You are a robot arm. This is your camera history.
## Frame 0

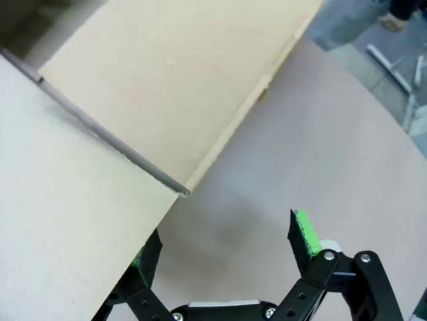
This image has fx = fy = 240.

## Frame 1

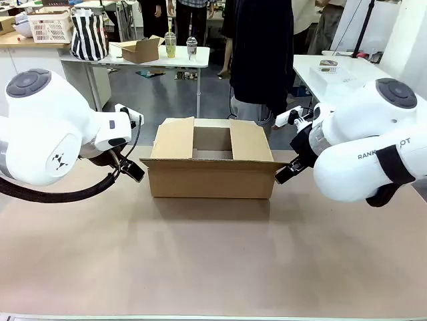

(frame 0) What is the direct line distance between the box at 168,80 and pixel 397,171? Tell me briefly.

Close to 34.0cm.

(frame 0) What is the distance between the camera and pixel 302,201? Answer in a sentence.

I'd estimate 25.8cm.

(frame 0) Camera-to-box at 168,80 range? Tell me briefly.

12.5cm, roughly.

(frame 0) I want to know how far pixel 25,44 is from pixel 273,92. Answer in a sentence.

My estimate is 35.4cm.

